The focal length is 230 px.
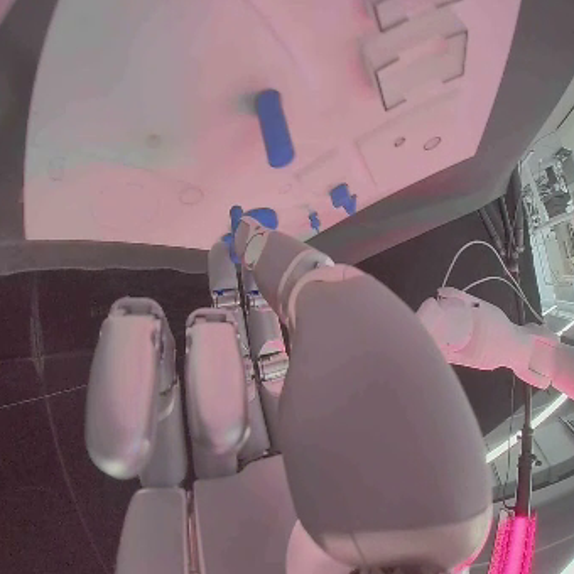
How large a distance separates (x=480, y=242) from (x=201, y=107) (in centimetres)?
78.6

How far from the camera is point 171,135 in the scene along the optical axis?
14.0 centimetres

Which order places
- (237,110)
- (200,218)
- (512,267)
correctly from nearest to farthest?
1. (237,110)
2. (200,218)
3. (512,267)

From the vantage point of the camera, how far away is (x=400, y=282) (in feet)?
2.32

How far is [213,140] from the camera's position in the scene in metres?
0.16

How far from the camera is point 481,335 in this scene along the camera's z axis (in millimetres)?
288

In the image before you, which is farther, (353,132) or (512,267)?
(512,267)

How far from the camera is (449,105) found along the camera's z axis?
0.16m

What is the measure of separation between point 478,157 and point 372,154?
0.22m

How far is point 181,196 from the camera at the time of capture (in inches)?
8.07

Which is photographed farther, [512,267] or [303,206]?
[512,267]

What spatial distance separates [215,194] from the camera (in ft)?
0.73

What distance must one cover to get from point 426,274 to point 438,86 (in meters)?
0.62

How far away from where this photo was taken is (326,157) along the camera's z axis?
217 millimetres

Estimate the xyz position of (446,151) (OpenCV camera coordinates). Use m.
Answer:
(0.204, -0.151, 0.238)

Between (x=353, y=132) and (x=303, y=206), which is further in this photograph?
(x=303, y=206)

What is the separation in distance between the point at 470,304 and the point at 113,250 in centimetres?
52.3

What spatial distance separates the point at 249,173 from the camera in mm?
210

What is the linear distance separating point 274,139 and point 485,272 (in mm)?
770

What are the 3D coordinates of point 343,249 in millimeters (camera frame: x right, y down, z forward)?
(141, -78, 563)

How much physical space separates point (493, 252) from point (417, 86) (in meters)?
0.70

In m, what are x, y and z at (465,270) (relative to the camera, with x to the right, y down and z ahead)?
(0.566, -0.055, 0.593)

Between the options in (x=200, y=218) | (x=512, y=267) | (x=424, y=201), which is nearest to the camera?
(x=200, y=218)
